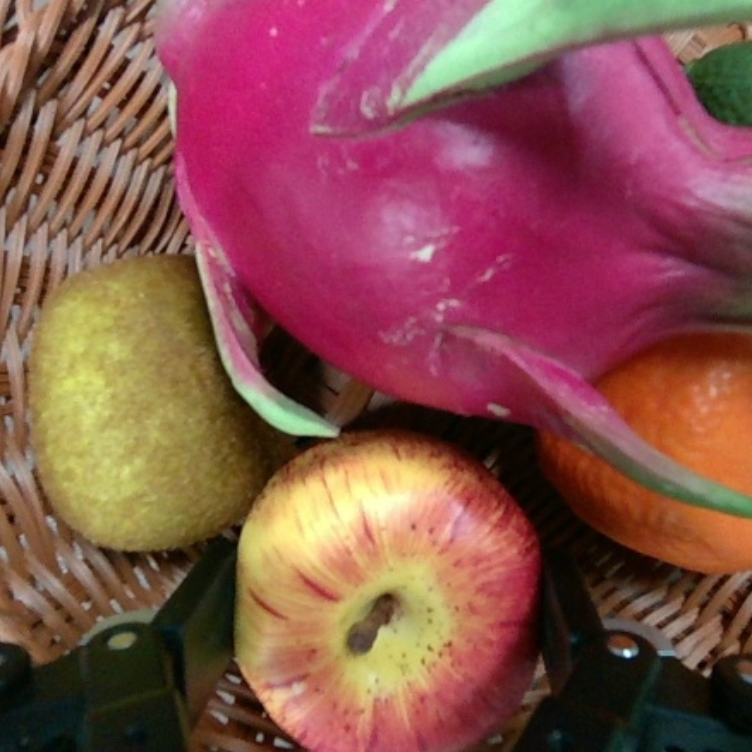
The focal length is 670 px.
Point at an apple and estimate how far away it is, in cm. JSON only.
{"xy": [390, 562], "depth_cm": 13.2}
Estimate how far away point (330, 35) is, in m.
0.105
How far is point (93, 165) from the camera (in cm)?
16.0
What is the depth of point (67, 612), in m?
0.145
